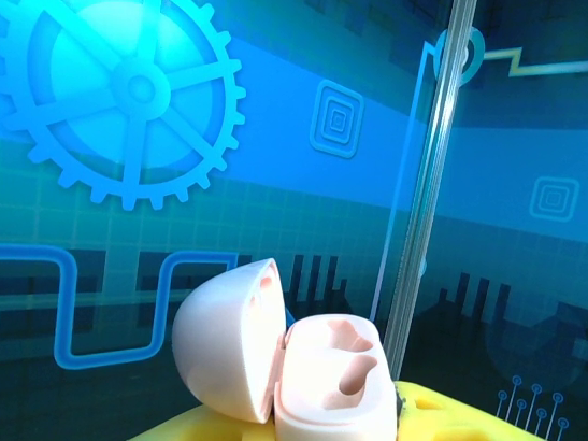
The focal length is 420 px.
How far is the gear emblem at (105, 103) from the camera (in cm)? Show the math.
Physical size ≈ 25.9 cm
Opposite edges: (14, 103), (238, 103)
Size in the image = 238 − 14 = 224 px
Distance = focal length × physical size ÷ size in the image = 420 × 25.9 ÷ 224 = 48.6 cm
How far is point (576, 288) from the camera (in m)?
0.72
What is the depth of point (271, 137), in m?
0.64
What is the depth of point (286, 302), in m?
0.73
